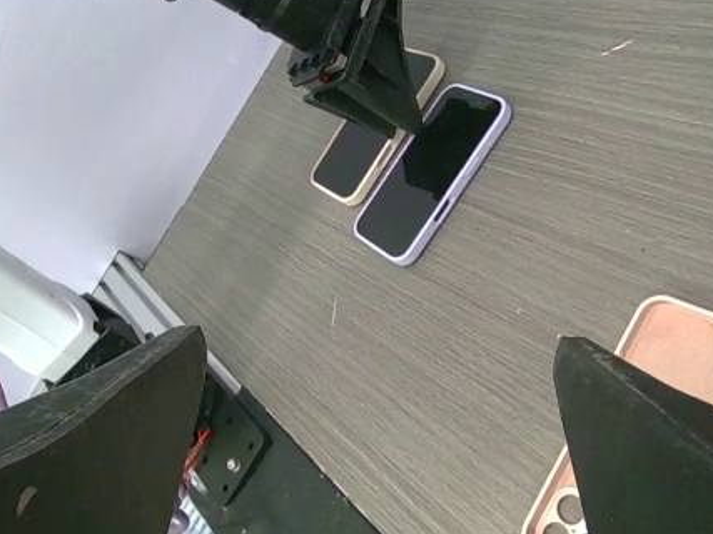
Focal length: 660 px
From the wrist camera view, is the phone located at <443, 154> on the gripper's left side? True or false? False
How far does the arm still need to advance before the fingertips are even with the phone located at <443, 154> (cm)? 31.7
